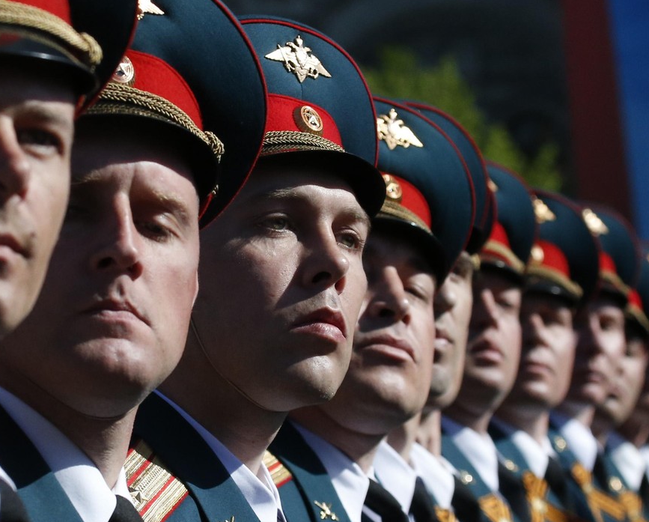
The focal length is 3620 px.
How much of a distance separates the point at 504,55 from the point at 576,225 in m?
47.0

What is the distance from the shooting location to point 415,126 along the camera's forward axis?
9.05 meters

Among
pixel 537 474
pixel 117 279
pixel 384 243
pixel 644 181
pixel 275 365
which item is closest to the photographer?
pixel 117 279

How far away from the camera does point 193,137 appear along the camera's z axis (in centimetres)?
563

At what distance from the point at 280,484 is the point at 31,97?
317 centimetres

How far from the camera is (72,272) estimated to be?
5.23 m

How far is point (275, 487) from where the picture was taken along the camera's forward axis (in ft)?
22.8

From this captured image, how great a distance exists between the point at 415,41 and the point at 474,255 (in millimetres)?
48993

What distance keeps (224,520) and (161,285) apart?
1181mm

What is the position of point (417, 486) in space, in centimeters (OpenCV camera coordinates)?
(23, 55, 887)

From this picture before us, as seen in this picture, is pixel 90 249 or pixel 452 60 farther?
pixel 452 60

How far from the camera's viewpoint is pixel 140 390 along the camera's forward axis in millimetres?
5280

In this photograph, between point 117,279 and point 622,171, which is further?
point 622,171

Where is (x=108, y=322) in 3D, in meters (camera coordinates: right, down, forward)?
(-0.31, 0.09, 5.21)

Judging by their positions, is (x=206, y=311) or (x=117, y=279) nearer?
(x=117, y=279)

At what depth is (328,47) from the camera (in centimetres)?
762

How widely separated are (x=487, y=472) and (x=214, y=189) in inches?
196

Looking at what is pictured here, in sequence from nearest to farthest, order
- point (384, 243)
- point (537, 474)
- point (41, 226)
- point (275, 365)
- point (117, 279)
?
point (41, 226)
point (117, 279)
point (275, 365)
point (384, 243)
point (537, 474)

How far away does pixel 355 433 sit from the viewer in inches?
314

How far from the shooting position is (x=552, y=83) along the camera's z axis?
59.8 m

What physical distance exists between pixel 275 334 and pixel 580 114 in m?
45.4

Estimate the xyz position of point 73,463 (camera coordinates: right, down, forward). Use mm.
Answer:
(-371, 299, 5352)

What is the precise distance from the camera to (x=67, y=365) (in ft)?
17.1
